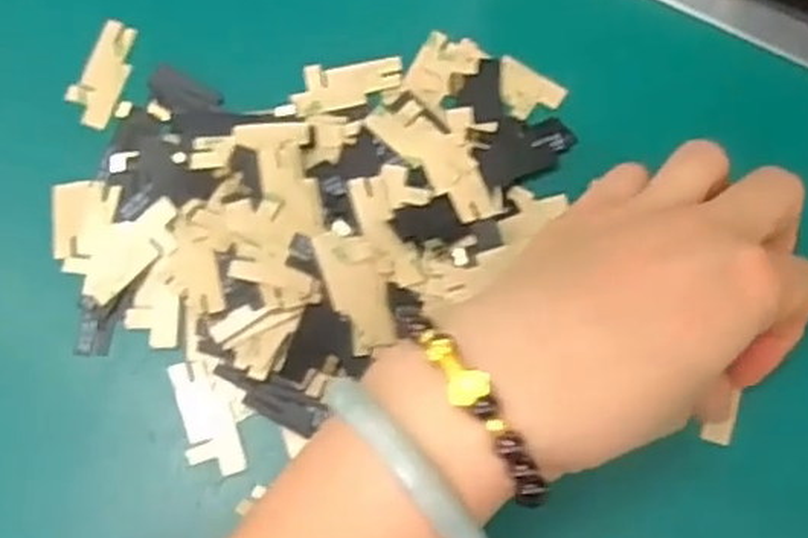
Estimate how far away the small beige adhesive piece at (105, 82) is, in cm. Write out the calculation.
Edges: (134, 29), (81, 123)
Real size ≈ 3.9 cm
Size in pixels = √((134 - 81)² + (123 - 29)²) = 108 px
Focal length ≈ 900 px
Distance = focal length · real size / size in pixels = 900 · 3.9 / 108 = 32.5 cm
